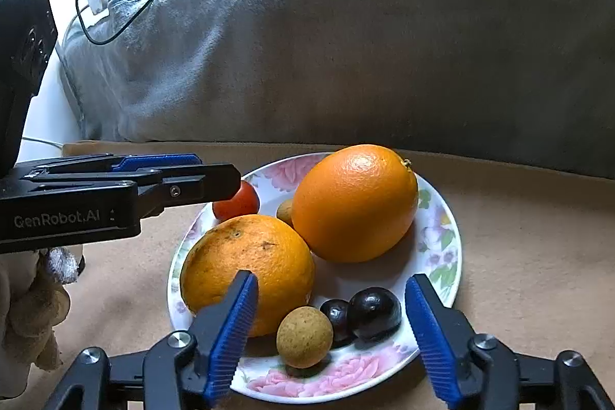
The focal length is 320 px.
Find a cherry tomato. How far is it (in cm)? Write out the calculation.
Pixel: (244, 202)
Endpoints: (219, 220), (255, 191)
Size in pixels = √((255 − 219)² + (220 − 191)²) = 46 px
Actual size ≈ 3.1 cm
Distance = focal length × actual size / size in pixels = 320 × 3.1 / 46 = 21.6 cm
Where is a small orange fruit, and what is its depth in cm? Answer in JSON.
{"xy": [356, 204], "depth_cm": 15.8}
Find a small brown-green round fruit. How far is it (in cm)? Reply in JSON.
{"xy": [304, 332], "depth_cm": 13.3}
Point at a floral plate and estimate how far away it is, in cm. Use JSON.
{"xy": [430, 248], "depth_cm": 17.3}
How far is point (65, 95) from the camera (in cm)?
38.7
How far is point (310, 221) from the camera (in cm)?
16.9
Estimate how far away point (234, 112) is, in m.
0.261
